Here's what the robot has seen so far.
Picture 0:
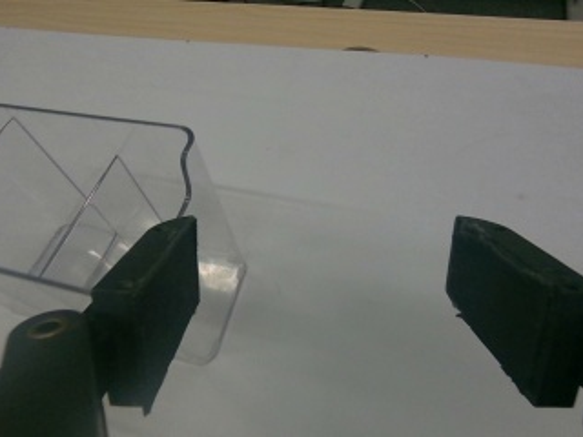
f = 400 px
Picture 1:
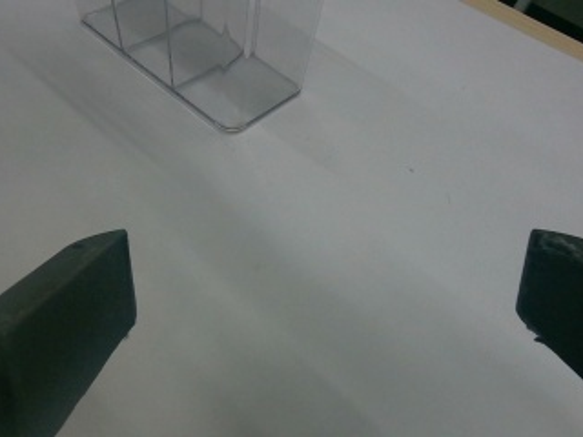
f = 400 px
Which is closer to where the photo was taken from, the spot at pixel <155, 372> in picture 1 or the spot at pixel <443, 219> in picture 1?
spot at pixel <155, 372> in picture 1

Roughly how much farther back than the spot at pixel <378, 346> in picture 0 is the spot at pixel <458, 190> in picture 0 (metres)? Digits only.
0.045

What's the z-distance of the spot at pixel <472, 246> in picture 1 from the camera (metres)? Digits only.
0.181

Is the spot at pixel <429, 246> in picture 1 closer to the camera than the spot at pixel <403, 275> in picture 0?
Yes.

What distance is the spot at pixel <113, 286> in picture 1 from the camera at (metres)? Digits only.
0.079

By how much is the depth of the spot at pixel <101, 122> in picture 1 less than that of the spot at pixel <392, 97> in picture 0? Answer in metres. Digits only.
0.100

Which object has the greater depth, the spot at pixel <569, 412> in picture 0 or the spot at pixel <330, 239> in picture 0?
spot at pixel <330, 239> in picture 0

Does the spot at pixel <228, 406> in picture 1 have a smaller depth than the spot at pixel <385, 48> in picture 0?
Yes.

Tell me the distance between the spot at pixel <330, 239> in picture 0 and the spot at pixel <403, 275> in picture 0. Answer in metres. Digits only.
0.045

